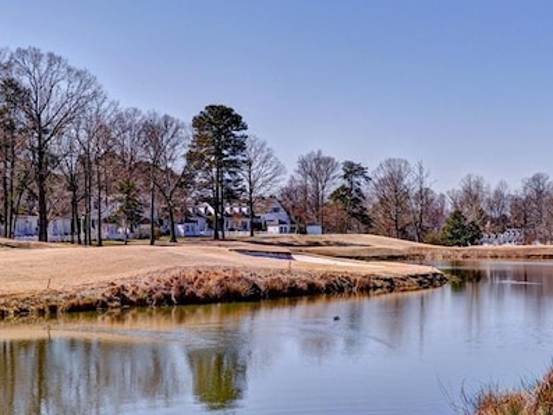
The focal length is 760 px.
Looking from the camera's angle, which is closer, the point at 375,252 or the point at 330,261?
the point at 330,261

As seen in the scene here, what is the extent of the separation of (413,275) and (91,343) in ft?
74.1

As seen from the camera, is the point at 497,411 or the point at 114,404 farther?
the point at 114,404

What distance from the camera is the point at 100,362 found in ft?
51.4

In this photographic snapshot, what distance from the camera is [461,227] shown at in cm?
8110

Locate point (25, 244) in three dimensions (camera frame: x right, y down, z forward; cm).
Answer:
(-1458, 215, 4317)

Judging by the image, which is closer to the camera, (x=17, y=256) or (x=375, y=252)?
(x=17, y=256)

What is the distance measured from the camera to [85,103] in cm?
5164

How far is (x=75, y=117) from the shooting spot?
51.8 m

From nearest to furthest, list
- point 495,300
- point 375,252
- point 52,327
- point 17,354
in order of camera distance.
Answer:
point 17,354
point 52,327
point 495,300
point 375,252

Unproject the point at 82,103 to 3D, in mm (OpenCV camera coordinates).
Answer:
(-13253, -7115, 51193)

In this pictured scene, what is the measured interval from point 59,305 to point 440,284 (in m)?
20.1

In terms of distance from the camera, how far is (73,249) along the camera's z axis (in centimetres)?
3498

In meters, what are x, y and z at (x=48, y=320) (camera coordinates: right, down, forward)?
(-6.75, 3.36, 21.95)

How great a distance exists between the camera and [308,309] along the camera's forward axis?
86.3 ft

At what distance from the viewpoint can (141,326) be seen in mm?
21563

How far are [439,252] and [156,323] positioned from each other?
4812 centimetres

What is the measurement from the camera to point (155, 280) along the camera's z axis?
28.0 meters

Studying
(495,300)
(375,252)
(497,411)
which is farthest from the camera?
(375,252)

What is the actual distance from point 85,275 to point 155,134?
1496 inches

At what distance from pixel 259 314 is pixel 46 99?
30.5m

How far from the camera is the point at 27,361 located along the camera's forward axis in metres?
15.9

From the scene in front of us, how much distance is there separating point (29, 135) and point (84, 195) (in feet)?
33.4
